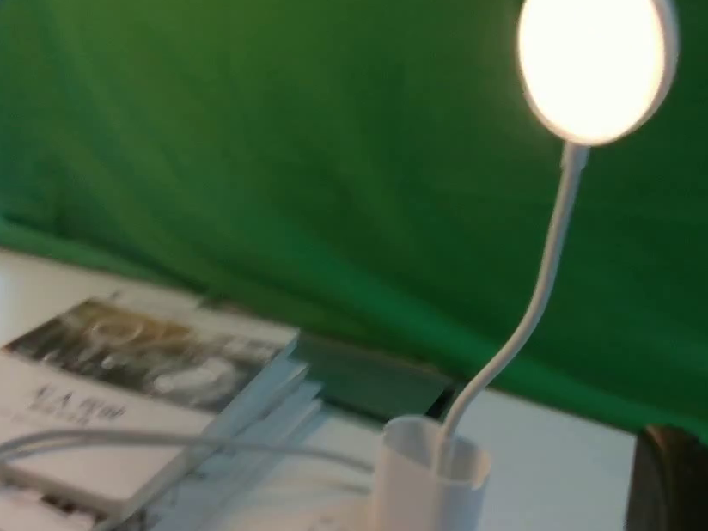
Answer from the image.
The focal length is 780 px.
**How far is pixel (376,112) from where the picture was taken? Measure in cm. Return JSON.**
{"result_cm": 67.8}

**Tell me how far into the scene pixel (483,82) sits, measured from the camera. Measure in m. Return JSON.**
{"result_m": 0.629}

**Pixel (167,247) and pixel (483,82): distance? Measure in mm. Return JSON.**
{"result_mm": 365}

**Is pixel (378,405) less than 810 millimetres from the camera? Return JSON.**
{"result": true}

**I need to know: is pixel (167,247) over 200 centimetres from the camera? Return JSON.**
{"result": false}

